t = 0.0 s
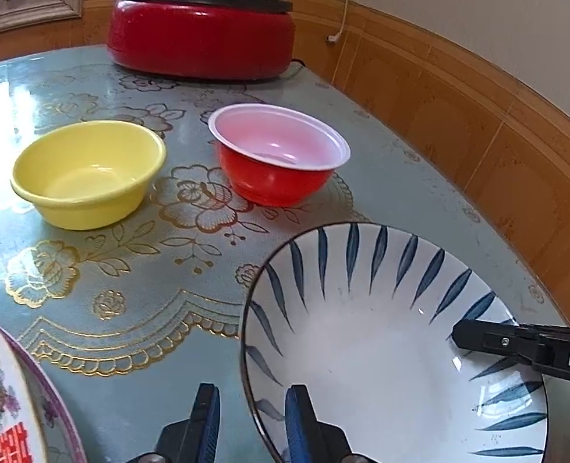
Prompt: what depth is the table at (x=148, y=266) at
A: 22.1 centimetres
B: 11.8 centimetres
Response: A

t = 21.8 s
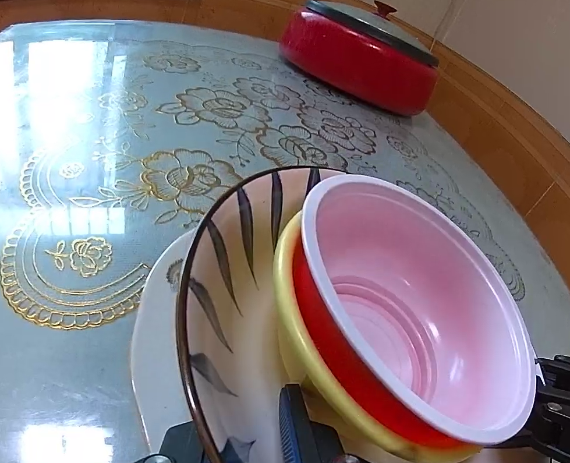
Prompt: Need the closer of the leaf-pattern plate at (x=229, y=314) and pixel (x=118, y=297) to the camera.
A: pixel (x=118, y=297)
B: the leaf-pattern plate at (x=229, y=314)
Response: B

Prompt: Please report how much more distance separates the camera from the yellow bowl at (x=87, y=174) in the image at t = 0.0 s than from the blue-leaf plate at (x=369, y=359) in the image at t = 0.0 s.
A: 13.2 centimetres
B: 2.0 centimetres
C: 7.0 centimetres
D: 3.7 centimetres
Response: C

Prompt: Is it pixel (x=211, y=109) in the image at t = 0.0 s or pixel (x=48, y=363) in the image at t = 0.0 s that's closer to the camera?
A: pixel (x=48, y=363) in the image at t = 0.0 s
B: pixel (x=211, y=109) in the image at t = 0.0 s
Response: A

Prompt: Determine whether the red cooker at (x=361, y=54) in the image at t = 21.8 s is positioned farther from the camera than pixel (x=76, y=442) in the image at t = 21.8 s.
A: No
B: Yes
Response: B

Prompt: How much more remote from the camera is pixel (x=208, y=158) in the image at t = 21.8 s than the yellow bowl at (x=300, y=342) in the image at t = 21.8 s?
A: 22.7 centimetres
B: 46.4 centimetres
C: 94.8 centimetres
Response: A

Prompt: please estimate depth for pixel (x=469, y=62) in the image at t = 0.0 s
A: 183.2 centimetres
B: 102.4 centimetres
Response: B

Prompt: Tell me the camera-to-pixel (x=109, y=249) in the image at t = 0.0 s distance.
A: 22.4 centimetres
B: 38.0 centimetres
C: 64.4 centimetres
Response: A

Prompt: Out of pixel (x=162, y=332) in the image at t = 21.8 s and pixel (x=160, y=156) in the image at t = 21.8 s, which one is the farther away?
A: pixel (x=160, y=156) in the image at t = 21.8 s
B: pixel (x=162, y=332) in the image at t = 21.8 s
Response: A

